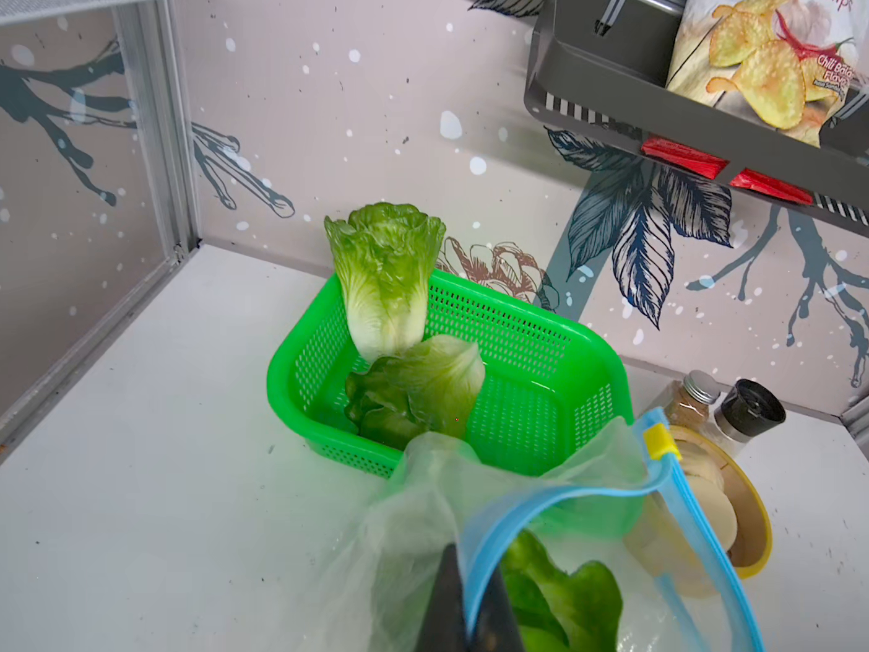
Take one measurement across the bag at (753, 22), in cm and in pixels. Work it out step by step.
Physical size ≈ 15.7 cm
Endpoints: (686, 2), (859, 54)
Apparent size = √((859 - 686)² + (54 - 2)²) = 181 px
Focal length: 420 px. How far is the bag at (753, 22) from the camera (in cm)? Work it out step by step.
Distance = focal length × physical size / apparent size = 420 × 15.7 / 181 = 36.4 cm
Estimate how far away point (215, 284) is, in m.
0.562
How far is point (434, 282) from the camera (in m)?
0.547
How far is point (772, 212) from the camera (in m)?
0.597
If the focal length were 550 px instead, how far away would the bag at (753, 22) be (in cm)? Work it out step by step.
Distance = focal length × physical size / apparent size = 550 × 15.7 / 181 = 47.7 cm
